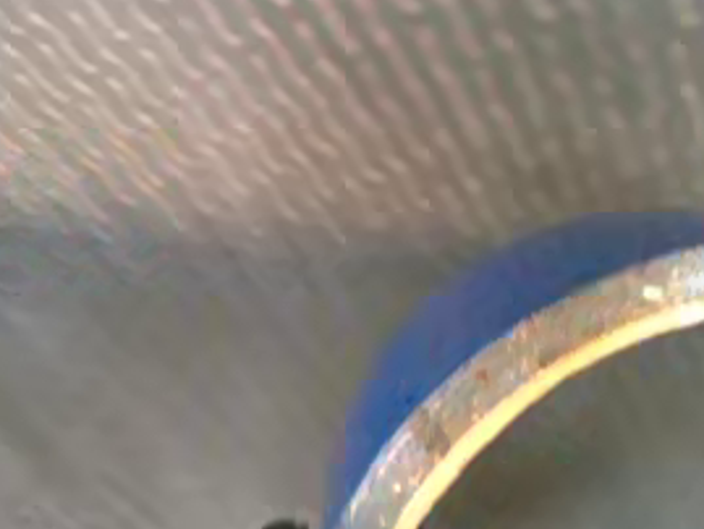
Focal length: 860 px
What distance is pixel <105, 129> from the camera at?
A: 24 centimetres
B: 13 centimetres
A
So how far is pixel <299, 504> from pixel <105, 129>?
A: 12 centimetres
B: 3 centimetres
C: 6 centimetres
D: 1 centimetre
A
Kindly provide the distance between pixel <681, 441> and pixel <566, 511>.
3 centimetres.
